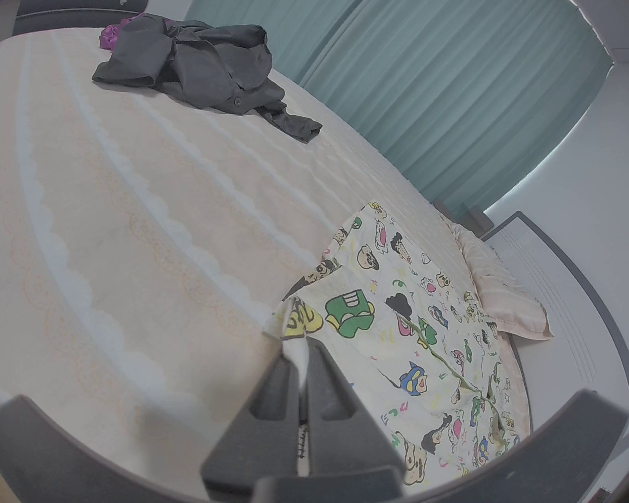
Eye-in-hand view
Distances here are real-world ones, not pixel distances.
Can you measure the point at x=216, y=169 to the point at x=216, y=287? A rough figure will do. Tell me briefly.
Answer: Estimated: 0.13 m.
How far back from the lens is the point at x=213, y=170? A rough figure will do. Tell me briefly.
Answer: Roughly 0.18 m from the viewpoint.
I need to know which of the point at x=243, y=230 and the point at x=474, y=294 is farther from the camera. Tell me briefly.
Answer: Probably the point at x=474, y=294.
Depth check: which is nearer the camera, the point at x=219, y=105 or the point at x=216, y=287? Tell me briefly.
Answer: the point at x=216, y=287
